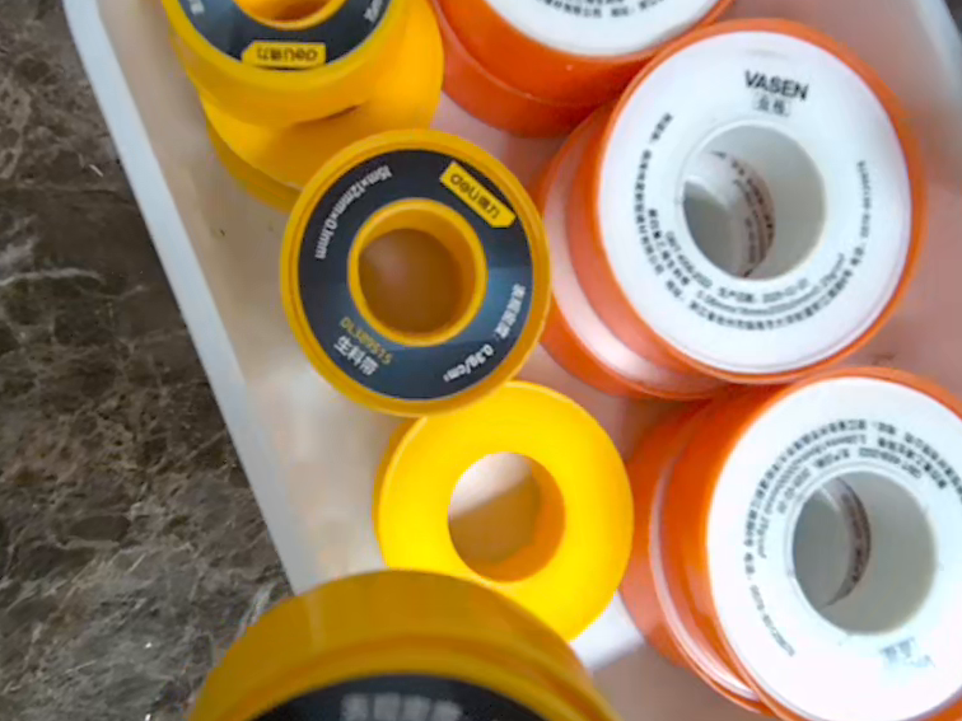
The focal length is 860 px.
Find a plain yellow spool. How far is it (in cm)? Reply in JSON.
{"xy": [566, 567], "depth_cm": 19.2}
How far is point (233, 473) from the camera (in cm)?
21.1
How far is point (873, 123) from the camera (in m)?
0.182
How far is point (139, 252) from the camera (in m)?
0.215
